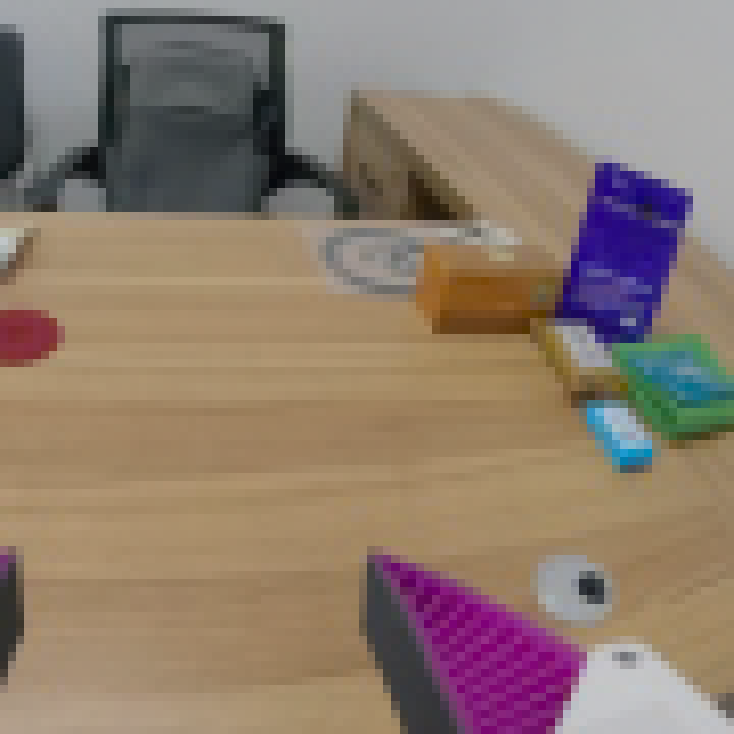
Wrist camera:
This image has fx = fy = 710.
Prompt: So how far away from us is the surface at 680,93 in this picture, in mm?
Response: 1224 millimeters

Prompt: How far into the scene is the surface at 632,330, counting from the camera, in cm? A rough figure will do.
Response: 82 centimeters

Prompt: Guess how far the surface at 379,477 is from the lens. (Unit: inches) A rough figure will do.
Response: 23 inches

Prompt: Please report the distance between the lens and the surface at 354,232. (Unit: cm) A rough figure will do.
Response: 93 centimeters

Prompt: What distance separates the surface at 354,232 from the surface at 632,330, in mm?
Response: 382 millimeters

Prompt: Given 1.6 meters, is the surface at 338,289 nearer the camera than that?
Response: yes

